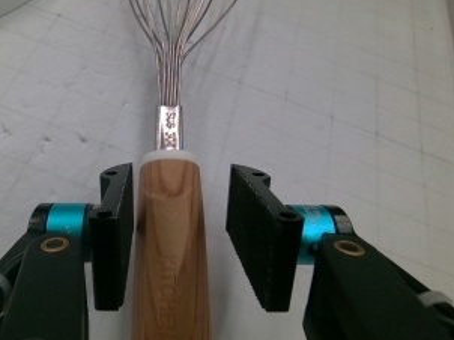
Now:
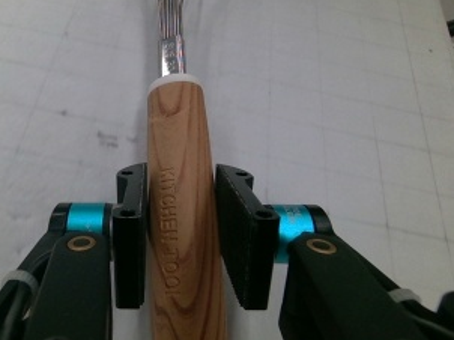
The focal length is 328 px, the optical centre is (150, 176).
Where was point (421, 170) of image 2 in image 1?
[410, 105]
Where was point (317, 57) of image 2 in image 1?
[338, 17]
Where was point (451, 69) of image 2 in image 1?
[446, 45]
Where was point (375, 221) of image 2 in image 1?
[368, 130]
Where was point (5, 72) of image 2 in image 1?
out of view
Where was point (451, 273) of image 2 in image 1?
[422, 173]
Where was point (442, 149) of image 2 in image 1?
[429, 95]
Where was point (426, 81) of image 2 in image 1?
[424, 49]
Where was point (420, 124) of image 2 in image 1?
[414, 75]
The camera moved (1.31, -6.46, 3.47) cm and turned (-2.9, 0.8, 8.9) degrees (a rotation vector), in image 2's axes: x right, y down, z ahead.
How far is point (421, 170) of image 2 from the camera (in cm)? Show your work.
Match in image 1: (410, 105)
Lens distortion: small
Without the rotation = (410, 105) rotated by (2.9, -0.8, -8.9) degrees = (391, 49)
Disparity in y = 49 - 170 = -121 px
Pixels from centre = 49 - 176 = -127 px
Depth = (focal length * move down - pixels from centre * move ahead) / disparity = (328 * (-6.46) - (-127) * 3.47) / (-121) = (-2118.88 - (-440.69)) / (-121) = -1678.19 / (-121) = 13.9 cm
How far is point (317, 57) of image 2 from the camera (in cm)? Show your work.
Match in image 1: (338, 17)
Lens distortion: small
Without the rotation = (338, 17) rotated by (2.9, -0.8, -8.9) degrees = (309, -30)
Disparity in y = -30 - 57 = -87 px
Pixels from centre = -30 - 176 = -206 px
Depth = (focal length * move down - pixels from centre * move ahead) / disparity = (328 * (-6.46) - (-206) * 3.47) / (-87) = (-2118.88 - (-714.82)) / (-87) = -1404.06 / (-87) = 16.1 cm
